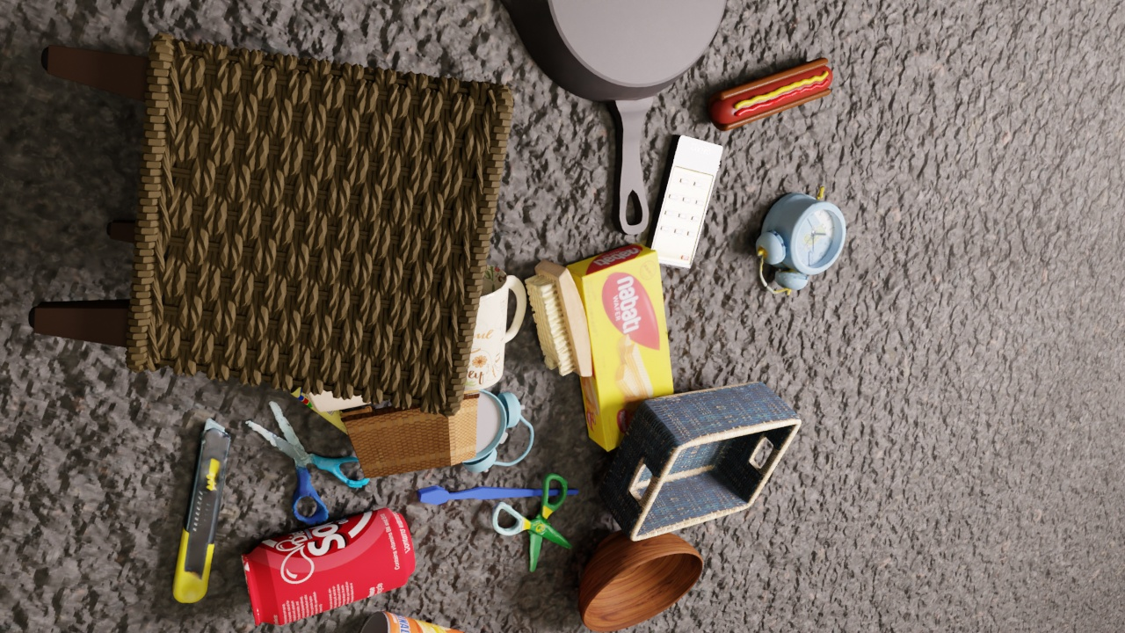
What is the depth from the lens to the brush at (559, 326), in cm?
78.8
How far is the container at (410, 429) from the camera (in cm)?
70.7
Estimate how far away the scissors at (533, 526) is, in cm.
86.3
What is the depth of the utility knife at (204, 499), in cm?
69.7
